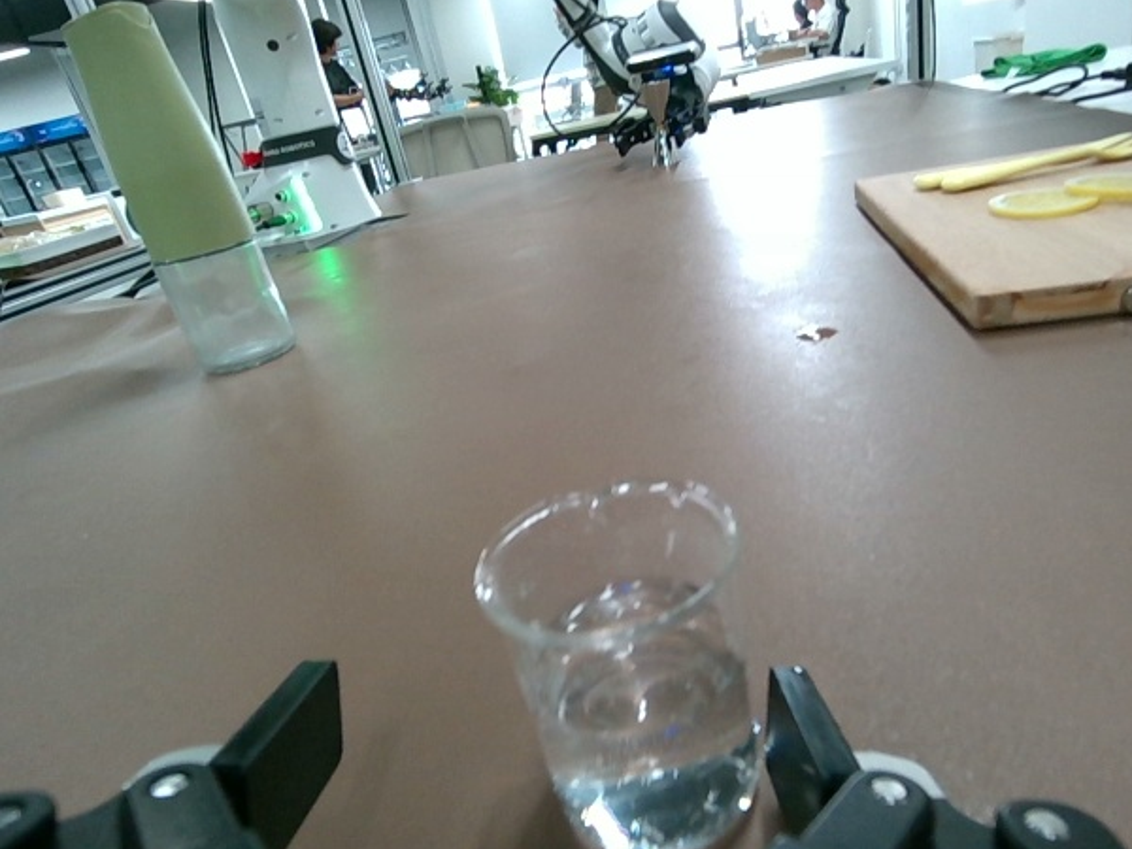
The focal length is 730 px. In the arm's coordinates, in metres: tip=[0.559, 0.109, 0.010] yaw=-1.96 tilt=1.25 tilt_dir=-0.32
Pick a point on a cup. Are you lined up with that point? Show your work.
Cup: at (606, 583)
Where the gripper would land, going straight down: (560, 682)
Error right in the picture ~ 0.013 m
Error up in the picture ~ 0.018 m
Picture right, in the arm's axes = (cos(yaw), sin(yaw)) = (cos(-1.96), sin(-1.96)) = (-0.379, -0.925)
Picture up, in the arm's axes = (-sin(yaw), cos(yaw)) = (0.925, -0.379)
Move = error right * picture right + error up * picture up = 0.013 * (-0.379, -0.925) + 0.018 * (0.925, -0.379) = (0.012, -0.019) m
New position = tip + move = (0.559, 0.109) + (0.012, -0.019) = (0.571, 0.090) m
Length of the move = sqrt(0.012**2 + (-0.019)**2) = 0.022 m
Lined up (within 0.02 m)? 0.022 >= 0.02, so no
